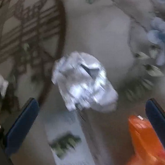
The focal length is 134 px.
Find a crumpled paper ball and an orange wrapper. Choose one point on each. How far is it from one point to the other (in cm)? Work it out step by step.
Crumpled paper ball: pixel (85, 81), depth ≈ 13.2 cm
Orange wrapper: pixel (148, 151), depth ≈ 9.9 cm
Offset across the image ≈ 8.9 cm
Depth offset = 13.2 − 9.9 = 3.3 cm
Straight-line distance = √(offset across the image² + depth offset²) = √(8.9² + 3.3²) = 9.5 cm
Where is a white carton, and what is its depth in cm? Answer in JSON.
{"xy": [78, 159], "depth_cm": 11.4}
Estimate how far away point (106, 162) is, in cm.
13.6
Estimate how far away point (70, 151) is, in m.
0.119
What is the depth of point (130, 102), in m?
0.155
